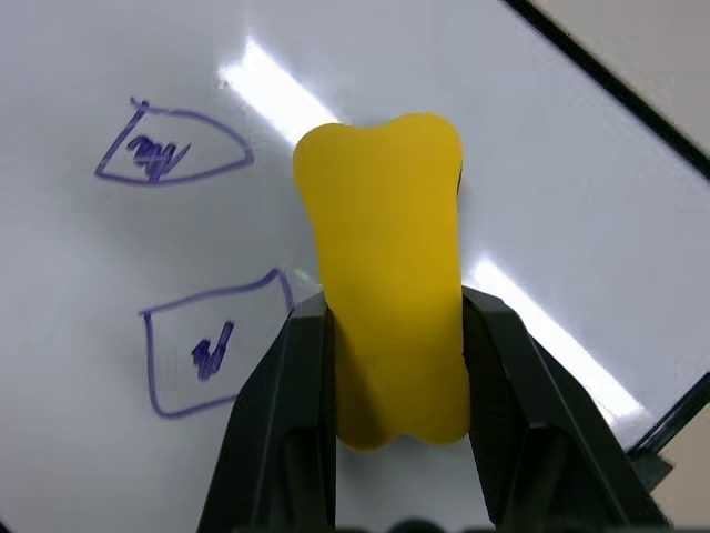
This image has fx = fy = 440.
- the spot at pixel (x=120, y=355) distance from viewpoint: 4.5 inches
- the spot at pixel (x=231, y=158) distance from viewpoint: 4.5 inches
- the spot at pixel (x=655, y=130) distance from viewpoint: 4.3 inches
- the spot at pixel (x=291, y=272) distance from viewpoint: 4.5 inches
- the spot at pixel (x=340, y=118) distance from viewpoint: 4.4 inches
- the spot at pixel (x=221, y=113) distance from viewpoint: 4.4 inches
